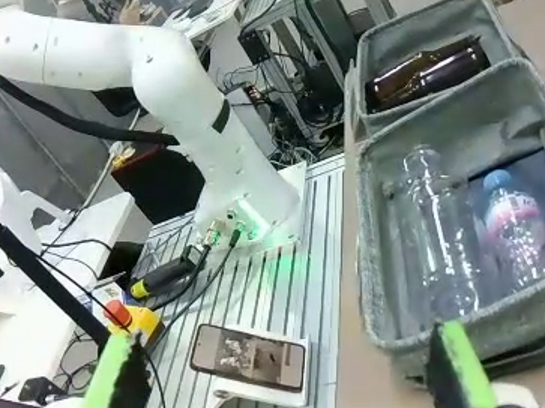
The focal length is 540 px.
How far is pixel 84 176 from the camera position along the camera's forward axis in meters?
3.858

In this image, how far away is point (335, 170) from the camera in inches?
40.88

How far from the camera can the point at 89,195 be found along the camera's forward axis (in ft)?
12.522

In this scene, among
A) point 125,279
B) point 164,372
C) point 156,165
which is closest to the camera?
point 164,372

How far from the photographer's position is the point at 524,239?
0.454 m

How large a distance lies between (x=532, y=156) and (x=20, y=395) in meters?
0.848

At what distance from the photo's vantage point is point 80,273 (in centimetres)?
99.4

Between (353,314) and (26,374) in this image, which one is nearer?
(353,314)

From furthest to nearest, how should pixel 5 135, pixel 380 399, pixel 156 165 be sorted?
pixel 5 135 > pixel 156 165 > pixel 380 399

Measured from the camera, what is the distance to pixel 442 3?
32.70 inches

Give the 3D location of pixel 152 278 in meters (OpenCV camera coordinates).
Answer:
(-0.225, 0.140, 0.995)

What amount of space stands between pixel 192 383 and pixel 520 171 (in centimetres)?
55.9

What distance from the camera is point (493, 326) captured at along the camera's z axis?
1.198 ft

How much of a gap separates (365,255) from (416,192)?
0.510ft

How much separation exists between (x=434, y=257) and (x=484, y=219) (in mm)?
67

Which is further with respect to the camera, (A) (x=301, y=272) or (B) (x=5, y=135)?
(B) (x=5, y=135)

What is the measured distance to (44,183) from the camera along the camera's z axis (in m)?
3.472

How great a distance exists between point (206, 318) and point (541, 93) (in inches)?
25.09

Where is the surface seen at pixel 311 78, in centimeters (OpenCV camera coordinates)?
(19.1, -61.2, 259.3)

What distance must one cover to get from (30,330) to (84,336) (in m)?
0.136

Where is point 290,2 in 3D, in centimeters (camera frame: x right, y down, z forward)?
(7.5, -84.6, 216.4)

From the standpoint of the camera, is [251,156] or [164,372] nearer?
[164,372]

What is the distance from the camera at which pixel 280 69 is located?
2.428 m
